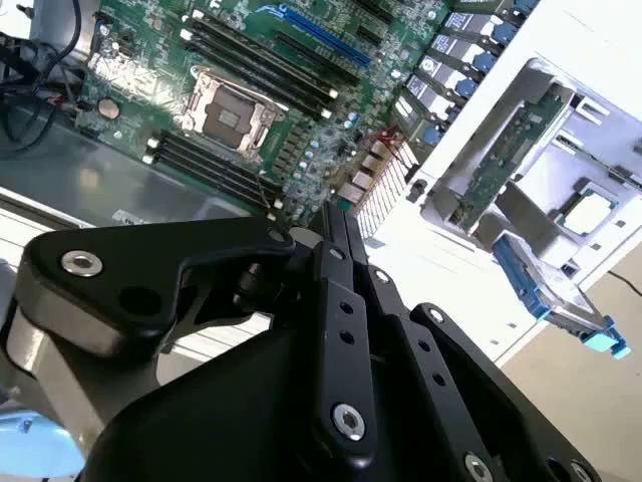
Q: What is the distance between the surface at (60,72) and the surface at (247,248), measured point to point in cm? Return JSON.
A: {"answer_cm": 43}
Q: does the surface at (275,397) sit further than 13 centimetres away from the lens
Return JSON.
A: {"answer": false}
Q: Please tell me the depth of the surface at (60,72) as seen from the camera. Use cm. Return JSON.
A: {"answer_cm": 40}
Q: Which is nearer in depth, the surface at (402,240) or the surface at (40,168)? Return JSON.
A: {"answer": "surface at (40,168)"}
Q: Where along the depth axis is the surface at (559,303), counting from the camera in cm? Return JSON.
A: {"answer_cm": 39}
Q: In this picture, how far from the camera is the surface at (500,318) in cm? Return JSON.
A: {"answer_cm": 59}
